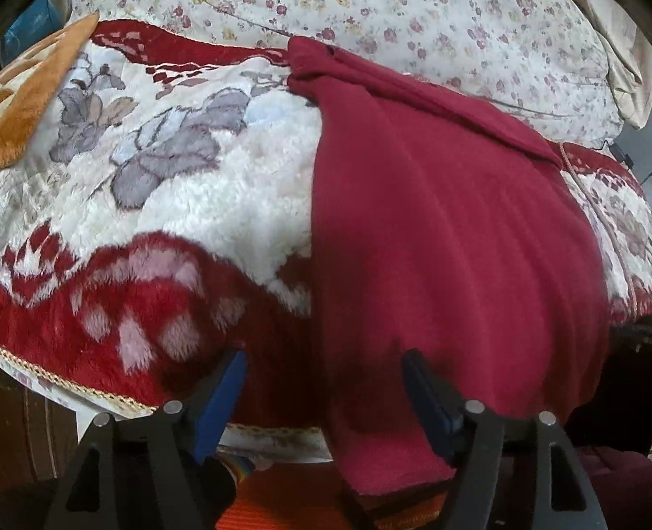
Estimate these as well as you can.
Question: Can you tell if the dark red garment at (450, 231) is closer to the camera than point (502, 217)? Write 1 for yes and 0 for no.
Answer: 1

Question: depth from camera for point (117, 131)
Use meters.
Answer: Approximately 0.174 m.

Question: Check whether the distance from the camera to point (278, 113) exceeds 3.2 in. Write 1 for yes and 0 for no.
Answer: 1

